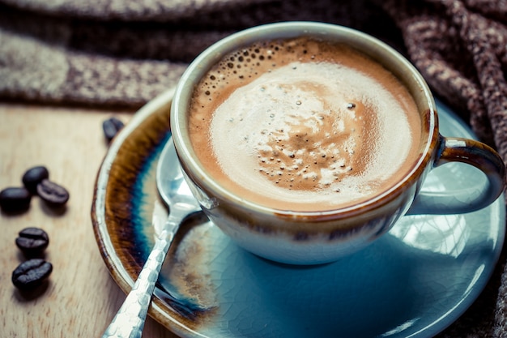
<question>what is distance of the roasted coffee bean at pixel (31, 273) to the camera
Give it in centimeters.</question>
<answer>26.2 cm from the camera.</answer>
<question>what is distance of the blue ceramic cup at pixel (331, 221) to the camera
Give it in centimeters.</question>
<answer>22.0 cm from the camera.</answer>
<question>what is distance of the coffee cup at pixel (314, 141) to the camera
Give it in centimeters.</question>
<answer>24.6 cm from the camera.</answer>
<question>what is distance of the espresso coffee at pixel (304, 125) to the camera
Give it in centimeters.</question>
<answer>25.0 cm from the camera.</answer>
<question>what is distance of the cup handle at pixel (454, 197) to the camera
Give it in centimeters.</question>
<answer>24.8 cm from the camera.</answer>
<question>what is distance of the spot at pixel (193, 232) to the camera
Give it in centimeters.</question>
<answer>26.1 cm from the camera.</answer>
